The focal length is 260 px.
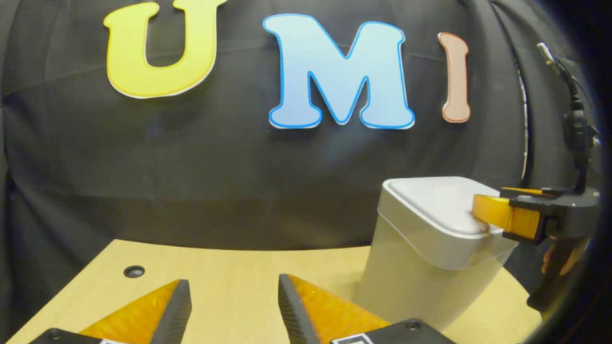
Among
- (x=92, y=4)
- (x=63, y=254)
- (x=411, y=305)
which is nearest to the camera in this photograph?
(x=411, y=305)

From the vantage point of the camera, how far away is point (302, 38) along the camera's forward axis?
1.753 feet

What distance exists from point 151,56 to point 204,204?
45.8 centimetres

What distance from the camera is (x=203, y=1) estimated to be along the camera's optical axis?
466 mm

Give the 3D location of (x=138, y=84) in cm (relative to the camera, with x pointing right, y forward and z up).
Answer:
(-39.5, 47.9, 25.5)

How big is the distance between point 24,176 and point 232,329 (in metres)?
0.896

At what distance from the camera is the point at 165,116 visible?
1.708 feet

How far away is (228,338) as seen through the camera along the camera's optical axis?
349 millimetres

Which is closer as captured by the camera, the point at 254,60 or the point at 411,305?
the point at 411,305

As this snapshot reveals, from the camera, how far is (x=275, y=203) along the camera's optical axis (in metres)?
0.617

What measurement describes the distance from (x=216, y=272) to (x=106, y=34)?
807 millimetres

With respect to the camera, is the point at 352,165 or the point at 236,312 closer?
the point at 236,312

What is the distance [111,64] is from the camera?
17.68 inches

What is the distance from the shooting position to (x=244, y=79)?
538 mm

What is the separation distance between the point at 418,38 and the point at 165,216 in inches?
36.14

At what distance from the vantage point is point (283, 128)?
578mm

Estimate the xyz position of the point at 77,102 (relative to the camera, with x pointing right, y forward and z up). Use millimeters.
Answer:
(-614, 453, 234)

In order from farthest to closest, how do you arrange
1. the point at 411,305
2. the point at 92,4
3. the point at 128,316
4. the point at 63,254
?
the point at 63,254 → the point at 92,4 → the point at 411,305 → the point at 128,316

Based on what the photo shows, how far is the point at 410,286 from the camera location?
295 mm

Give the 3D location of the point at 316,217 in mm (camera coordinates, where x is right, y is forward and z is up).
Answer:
(30, 644, -132)

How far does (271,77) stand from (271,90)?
1.38 inches

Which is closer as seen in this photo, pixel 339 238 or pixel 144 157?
pixel 144 157

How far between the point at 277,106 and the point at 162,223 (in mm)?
460
